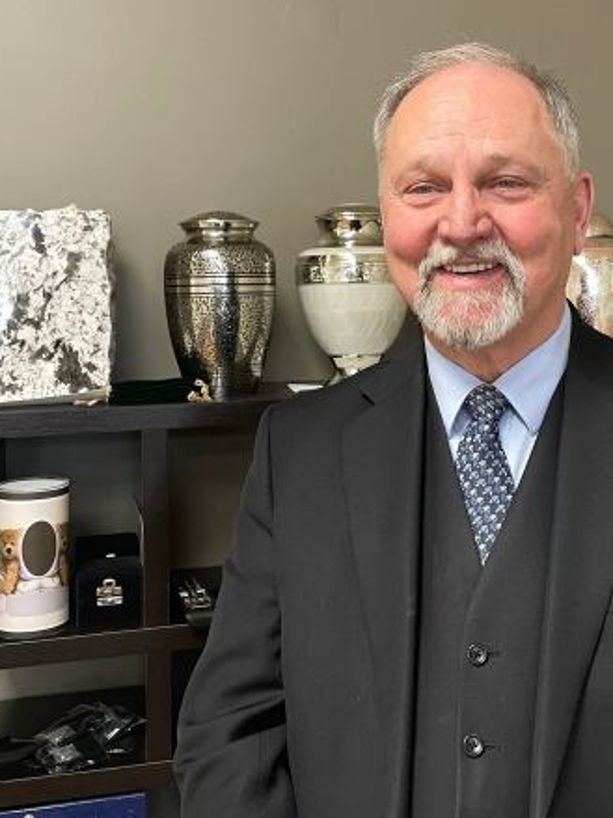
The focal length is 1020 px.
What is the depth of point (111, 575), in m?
1.552
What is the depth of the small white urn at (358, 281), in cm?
162.6
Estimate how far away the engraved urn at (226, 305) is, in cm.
158.5
